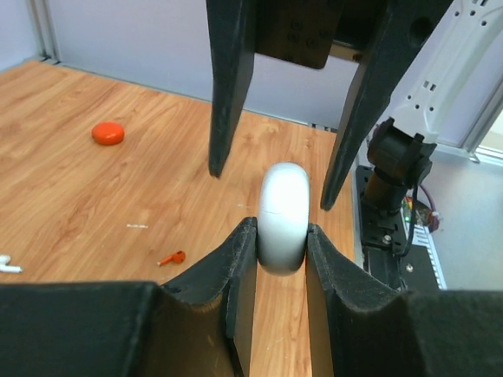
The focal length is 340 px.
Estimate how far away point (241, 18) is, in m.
0.128
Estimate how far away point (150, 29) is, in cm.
75.1
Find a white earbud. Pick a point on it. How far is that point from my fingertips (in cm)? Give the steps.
Where the fingertips would meet: at (281, 228), depth ≈ 14.9 cm
White earbud: at (284, 208), depth ≈ 12.8 cm
Ahead = object depth - fingertip depth = 12.8 - 14.9 = -2.1 cm
Right of the fingertips ≈ 0.1 cm
Down from the fingertips ≈ -1.0 cm
Total distance = sqrt(ahead^2 + right^2 + down^2) = sqrt((-2.1)^2 + 0.1^2 + (-1.0)^2) = 2.3 cm
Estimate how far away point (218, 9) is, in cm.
12.7
